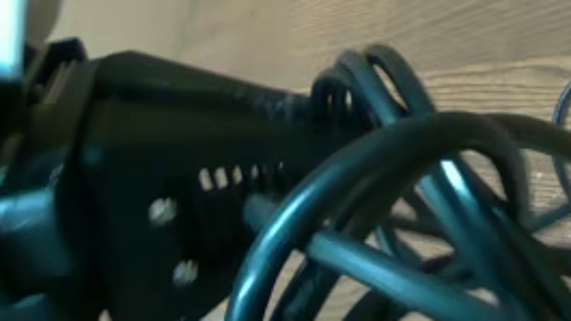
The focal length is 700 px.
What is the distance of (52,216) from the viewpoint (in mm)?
149

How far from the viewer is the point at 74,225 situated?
15.8 cm

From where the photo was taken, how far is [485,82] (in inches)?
20.70

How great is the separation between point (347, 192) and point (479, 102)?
453mm

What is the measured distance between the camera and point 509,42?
0.519 metres

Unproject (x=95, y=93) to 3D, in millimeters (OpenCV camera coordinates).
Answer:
(-50, -18, 183)

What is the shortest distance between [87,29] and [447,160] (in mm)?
999

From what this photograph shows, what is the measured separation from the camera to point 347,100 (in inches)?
7.50

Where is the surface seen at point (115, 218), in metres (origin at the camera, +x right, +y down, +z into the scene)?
(-0.041, 0.014, 0.170)

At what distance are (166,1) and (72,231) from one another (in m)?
0.986

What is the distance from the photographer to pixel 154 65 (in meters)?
0.194

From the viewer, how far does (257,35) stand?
0.878 metres

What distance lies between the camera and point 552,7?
494mm

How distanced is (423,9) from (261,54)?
0.917 ft

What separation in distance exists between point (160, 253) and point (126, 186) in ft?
0.073

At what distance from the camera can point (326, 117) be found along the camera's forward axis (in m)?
0.189

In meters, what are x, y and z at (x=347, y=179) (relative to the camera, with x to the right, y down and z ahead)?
(0.009, 0.003, 0.097)
